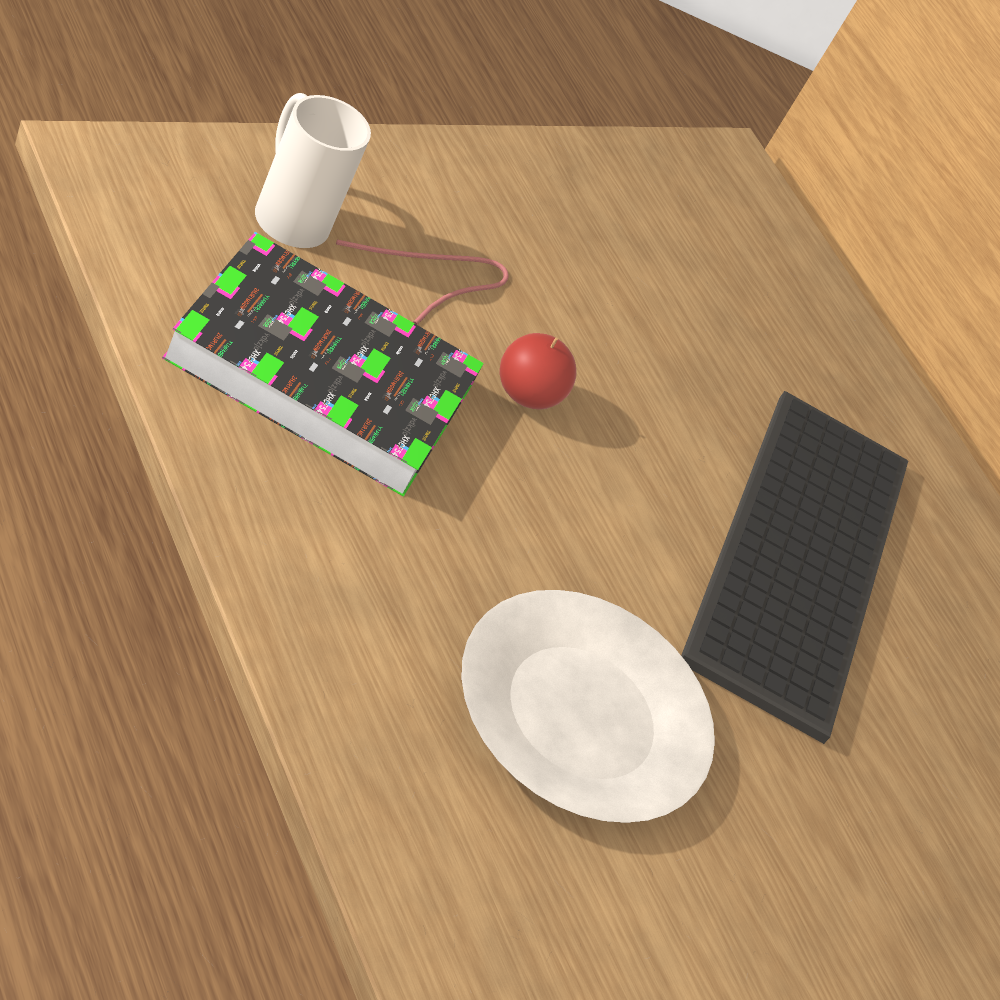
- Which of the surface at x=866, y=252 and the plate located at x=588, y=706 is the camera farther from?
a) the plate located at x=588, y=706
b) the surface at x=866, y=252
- b
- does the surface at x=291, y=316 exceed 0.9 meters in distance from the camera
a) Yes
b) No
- a
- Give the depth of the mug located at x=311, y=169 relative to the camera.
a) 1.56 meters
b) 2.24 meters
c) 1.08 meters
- a
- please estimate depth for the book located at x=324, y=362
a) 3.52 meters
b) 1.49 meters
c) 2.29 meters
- b
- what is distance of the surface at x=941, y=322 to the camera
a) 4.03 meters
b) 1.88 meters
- b
